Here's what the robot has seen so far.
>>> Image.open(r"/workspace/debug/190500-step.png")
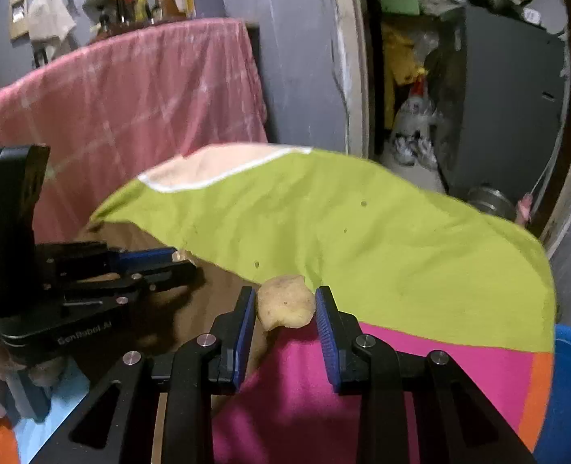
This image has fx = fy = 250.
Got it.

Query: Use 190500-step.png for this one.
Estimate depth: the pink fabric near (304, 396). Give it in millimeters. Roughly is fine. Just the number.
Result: 110
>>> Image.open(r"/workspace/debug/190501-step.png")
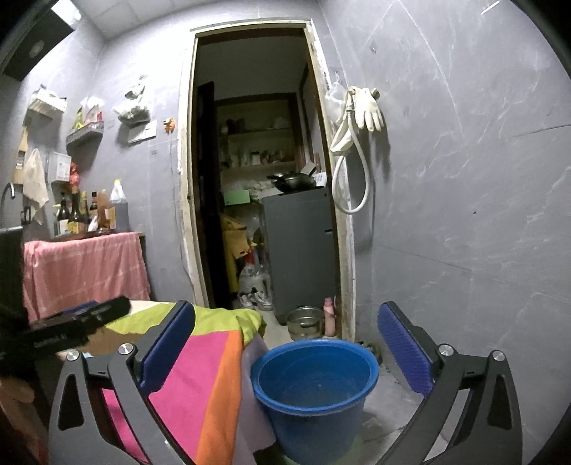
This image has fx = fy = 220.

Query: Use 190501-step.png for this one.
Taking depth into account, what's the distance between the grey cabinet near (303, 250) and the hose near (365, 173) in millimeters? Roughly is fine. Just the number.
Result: 651
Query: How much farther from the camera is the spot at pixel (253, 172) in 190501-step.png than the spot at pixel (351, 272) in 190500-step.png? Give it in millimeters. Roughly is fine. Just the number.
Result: 1998
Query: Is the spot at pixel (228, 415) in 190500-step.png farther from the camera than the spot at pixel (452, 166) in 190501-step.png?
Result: no
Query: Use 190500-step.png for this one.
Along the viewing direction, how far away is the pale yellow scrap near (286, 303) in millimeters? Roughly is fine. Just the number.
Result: 116
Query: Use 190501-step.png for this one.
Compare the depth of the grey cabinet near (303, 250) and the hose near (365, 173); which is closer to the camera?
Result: hose
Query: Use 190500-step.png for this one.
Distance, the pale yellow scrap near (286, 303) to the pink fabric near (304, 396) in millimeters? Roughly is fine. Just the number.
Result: 53
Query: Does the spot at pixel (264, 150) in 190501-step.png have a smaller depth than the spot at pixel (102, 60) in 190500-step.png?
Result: no
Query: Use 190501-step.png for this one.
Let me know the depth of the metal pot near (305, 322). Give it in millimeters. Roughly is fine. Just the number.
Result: 1195
